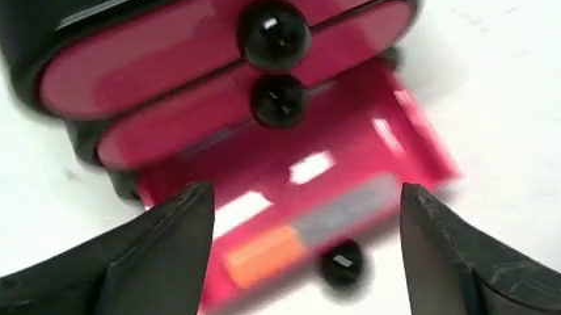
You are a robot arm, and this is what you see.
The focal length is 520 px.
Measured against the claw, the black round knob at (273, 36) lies left.
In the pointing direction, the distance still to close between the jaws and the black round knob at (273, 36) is 82 mm.
